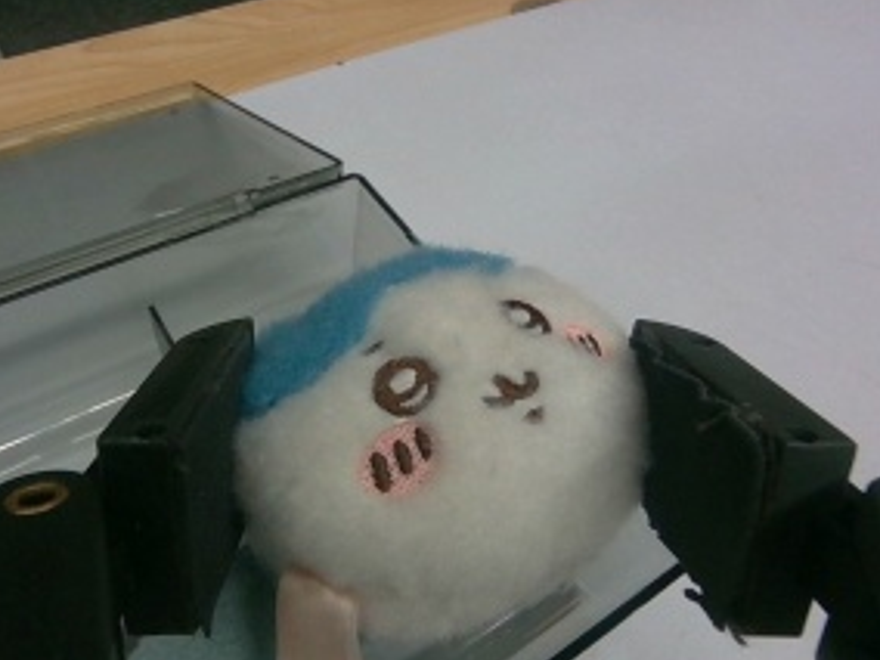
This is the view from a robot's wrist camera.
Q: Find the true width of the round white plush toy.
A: 4.9 cm
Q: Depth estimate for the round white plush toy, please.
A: 7.2 cm
